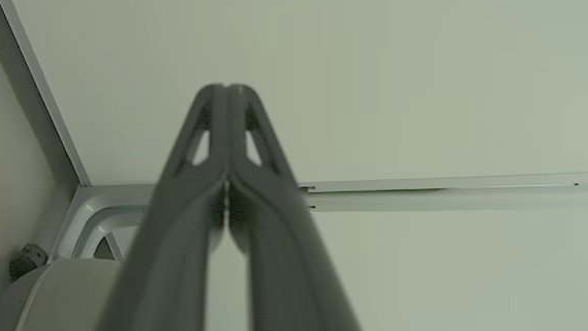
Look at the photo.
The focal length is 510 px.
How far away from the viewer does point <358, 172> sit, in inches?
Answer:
34.6 inches
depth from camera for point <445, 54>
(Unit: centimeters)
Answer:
73.8 centimeters
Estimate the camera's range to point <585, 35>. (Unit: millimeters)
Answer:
716 millimeters
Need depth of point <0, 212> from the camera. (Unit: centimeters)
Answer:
76.0 centimeters
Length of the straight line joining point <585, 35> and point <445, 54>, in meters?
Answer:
0.179 meters
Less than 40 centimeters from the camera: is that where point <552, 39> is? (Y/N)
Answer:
N
